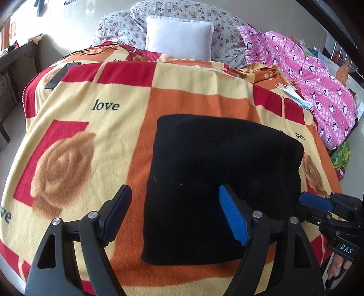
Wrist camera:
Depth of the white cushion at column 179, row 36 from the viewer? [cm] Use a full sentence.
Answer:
The picture puts the white cushion at column 179, row 36 at a depth of 57.5 centimetres.
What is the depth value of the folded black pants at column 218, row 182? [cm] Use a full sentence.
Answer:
From the viewpoint of this photo, the folded black pants at column 218, row 182 are 11.7 centimetres away.
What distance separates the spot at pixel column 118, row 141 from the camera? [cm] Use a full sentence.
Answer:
Measured from the camera, the spot at pixel column 118, row 141 is 18.1 centimetres away.
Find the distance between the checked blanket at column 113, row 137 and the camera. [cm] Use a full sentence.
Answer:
Seen from the camera, the checked blanket at column 113, row 137 lies at a depth of 18.5 centimetres.
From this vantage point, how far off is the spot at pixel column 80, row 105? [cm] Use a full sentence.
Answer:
From the lens, the spot at pixel column 80, row 105 is about 21.4 centimetres away.
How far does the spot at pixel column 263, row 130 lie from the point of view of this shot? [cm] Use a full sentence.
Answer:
The z-distance from the camera to the spot at pixel column 263, row 130 is 14.3 centimetres.
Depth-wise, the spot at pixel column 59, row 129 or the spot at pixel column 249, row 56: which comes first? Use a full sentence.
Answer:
When the spot at pixel column 59, row 129 and the spot at pixel column 249, row 56 are compared by distance to the camera, the closer is the spot at pixel column 59, row 129.
